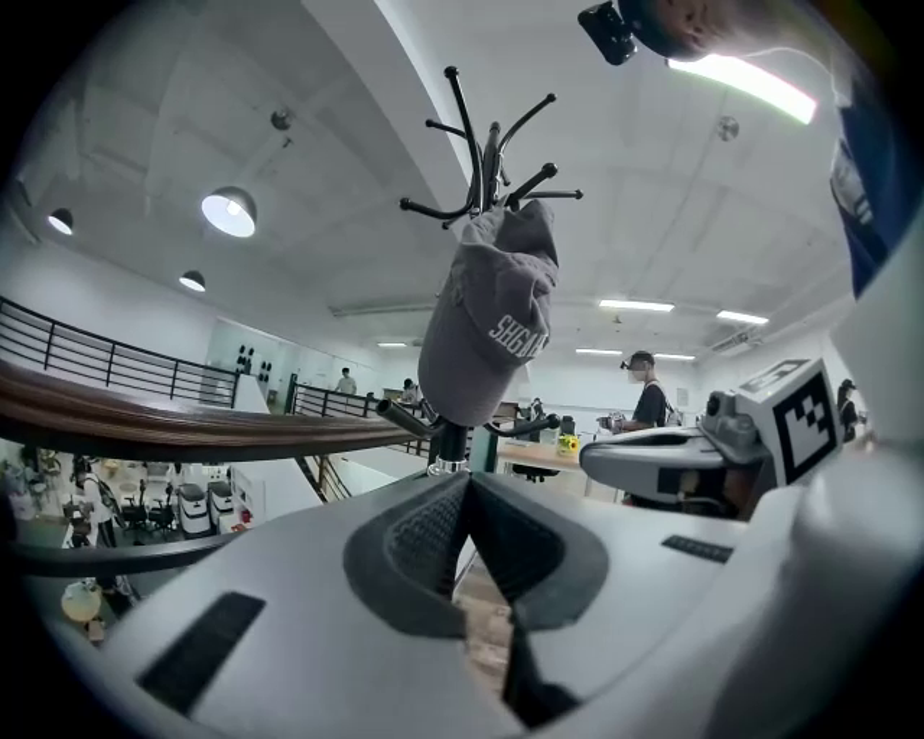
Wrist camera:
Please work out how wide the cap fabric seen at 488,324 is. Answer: about 111 mm
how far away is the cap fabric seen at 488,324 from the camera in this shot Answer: about 191 mm
